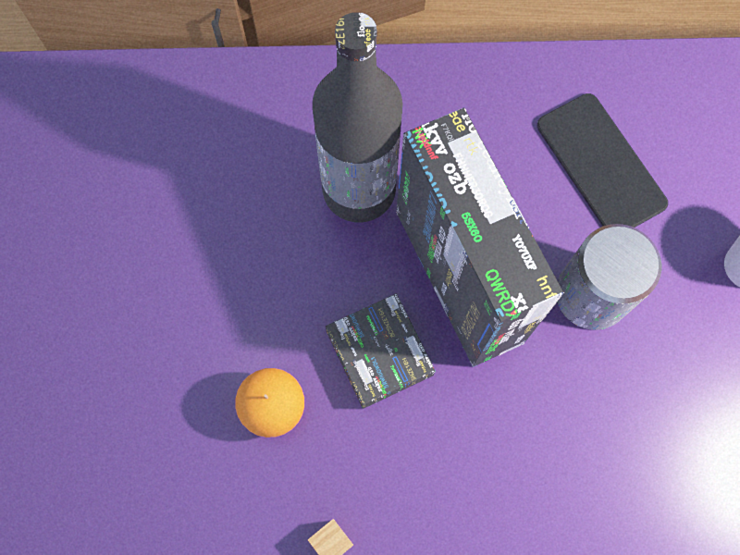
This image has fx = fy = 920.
Give me the range from the camera to the cube at (330, 540). Tell me briefly. Answer: Maybe 32.3 inches.
What's the as-the-crow-flies distance from the surface at (578, 236) to the cube at (330, 540)? Tell me briefly. Answer: 15.3 inches or so.
Let me know the depth of the box at (379, 351). Tell me briefly. Answer: Estimated at 34.3 inches.
How far off is the box at (379, 351) from the surface at (326, 346)? Tell me briefly. Answer: It's about 2.4 inches.
